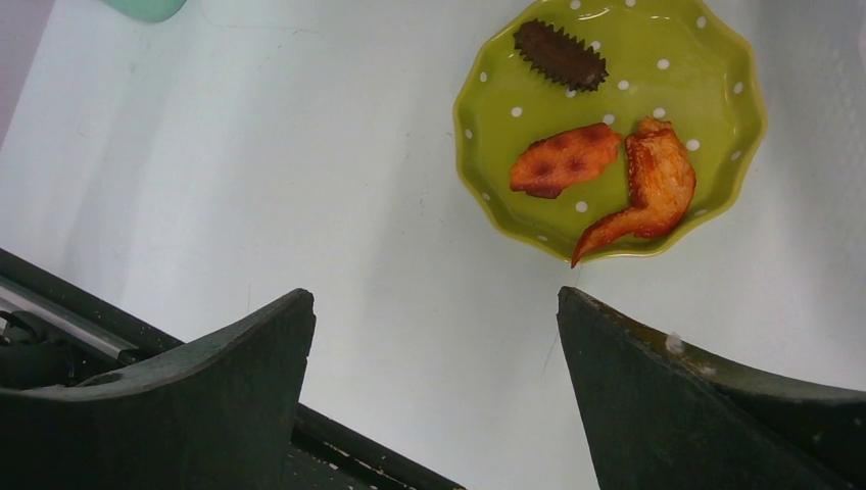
**Question:** A crop window starts centred on the image; to bring it closer to the green dotted plate at column 715, row 61, should it slide right or left?
**Answer:** Right.

**Question:** If you were aiming the camera, would you swing it right or left to put the green dotted plate at column 715, row 61 dead centre?
**Answer:** Right.

